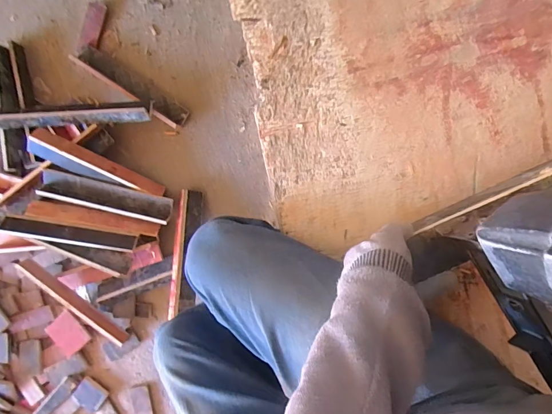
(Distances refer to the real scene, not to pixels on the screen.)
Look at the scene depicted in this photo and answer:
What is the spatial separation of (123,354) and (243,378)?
0.796 metres

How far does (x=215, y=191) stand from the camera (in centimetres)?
110.5

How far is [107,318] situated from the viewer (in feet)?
3.694

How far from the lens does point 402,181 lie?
0.442 meters

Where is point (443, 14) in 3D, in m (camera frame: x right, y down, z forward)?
(0.192, -0.220, 0.423)

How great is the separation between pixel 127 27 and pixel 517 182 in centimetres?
108.8

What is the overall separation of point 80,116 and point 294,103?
78.5 cm

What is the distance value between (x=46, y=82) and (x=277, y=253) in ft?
3.472

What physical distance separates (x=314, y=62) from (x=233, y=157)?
0.683 m

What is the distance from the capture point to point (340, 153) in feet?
1.471

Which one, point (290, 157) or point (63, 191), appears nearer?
point (290, 157)

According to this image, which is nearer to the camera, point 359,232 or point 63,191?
point 359,232

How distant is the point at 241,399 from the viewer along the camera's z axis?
1.634 feet

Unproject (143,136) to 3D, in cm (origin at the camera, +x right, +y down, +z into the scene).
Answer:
(-39.1, -20.7, 109.2)

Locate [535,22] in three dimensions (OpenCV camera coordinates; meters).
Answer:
(0.291, -0.207, 0.414)

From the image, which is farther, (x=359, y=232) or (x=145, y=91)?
(x=145, y=91)

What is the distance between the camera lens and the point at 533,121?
42.1 cm

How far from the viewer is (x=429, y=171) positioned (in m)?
0.436

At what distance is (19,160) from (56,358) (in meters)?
0.619

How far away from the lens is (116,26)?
1077mm

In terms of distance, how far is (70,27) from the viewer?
1.078m
